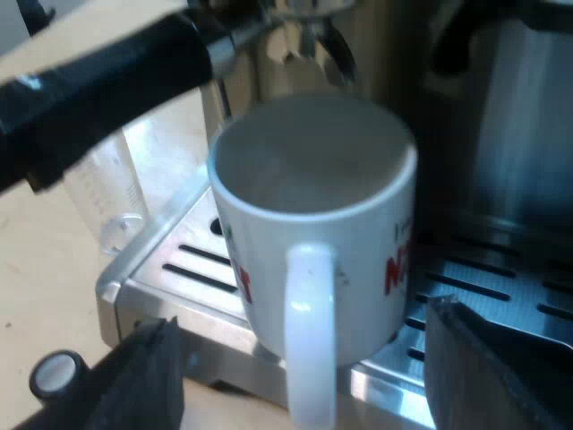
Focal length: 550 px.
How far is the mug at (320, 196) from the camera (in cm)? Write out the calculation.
Actual span ~ 12.1 cm
Endpoints: (295, 95), (361, 359)
Span in the image = sqrt((361 - 295)**2 + (359 - 95)**2) = 272 px
Depth = focal length * actual span / span in the image = 550 * 12.1 / 272 = 24.5 cm
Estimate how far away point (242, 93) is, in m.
0.32
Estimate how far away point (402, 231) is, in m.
0.21
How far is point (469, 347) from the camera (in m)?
0.10
